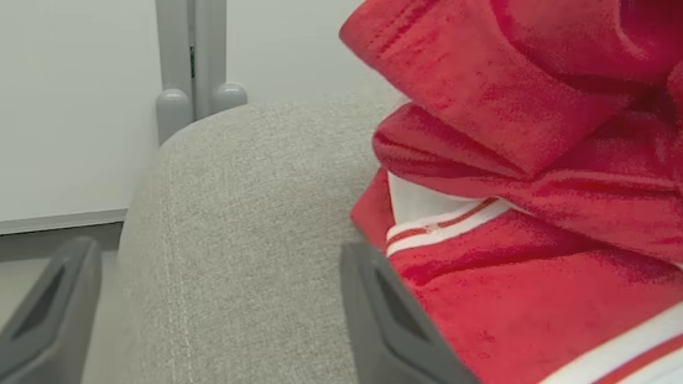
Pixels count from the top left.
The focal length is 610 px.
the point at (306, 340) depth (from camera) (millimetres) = 241
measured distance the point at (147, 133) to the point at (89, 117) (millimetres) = 71
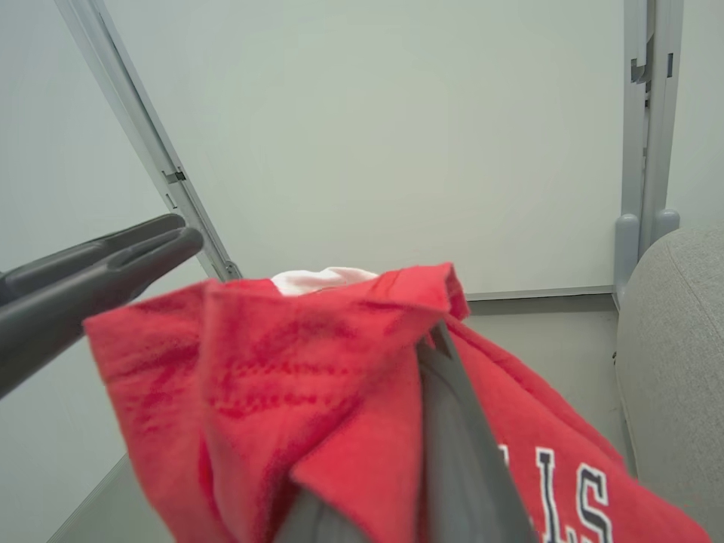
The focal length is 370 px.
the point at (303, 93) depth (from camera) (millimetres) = 752
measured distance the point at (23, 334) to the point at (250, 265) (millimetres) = 955
